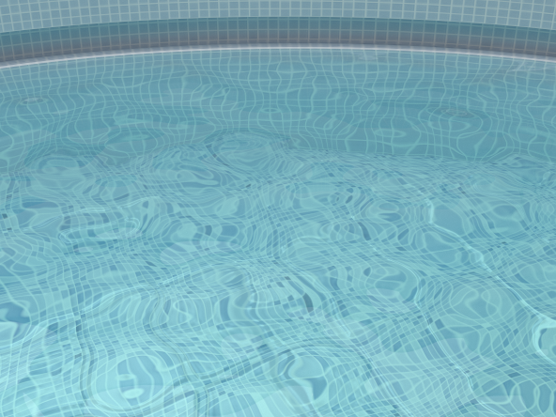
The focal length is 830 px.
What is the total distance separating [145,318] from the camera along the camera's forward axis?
5.99 feet

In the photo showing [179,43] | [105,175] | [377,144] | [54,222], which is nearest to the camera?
[54,222]

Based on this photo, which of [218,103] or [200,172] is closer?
[200,172]

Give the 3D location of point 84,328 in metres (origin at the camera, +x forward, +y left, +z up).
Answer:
(1.80, 0.41, -0.25)

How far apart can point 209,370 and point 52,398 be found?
299mm

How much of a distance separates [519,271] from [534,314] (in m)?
0.17

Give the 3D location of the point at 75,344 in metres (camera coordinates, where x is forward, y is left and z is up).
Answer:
(1.75, 0.41, -0.28)

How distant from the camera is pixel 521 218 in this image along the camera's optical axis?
2.19 meters

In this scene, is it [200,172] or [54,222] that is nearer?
[54,222]

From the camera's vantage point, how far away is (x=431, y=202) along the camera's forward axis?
227 cm

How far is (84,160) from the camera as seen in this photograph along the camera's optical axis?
2.49 meters

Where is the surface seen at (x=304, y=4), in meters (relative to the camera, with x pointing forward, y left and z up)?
(3.27, -0.11, 0.80)

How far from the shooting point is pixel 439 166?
246 cm

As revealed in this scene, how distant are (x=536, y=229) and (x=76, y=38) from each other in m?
1.97

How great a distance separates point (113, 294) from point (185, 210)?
0.40 meters

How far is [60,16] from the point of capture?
3.12m

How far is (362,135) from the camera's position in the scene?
8.68ft

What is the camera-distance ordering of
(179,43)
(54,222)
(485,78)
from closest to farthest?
(54,222), (485,78), (179,43)

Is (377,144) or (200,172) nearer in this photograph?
(200,172)

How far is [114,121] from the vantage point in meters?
2.73

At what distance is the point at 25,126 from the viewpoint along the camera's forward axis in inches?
106

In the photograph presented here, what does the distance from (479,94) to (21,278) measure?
174 centimetres

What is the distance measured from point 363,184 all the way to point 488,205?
36 centimetres
